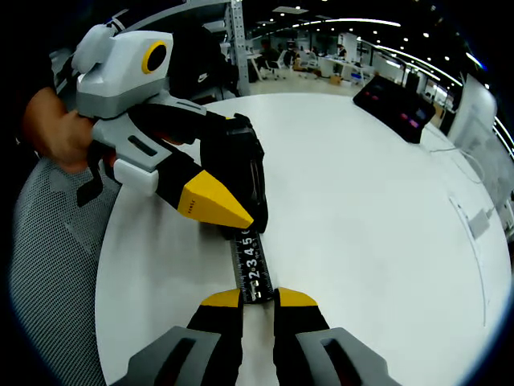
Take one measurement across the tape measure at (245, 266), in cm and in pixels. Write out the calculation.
Real size ≈ 2.3 cm
Edge pixels: (234, 270), (265, 262)
Size in the image = √((265 − 234)² + (270 − 262)²) = 32 px
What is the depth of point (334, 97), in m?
0.420
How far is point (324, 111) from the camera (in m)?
0.340
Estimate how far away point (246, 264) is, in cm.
11.7
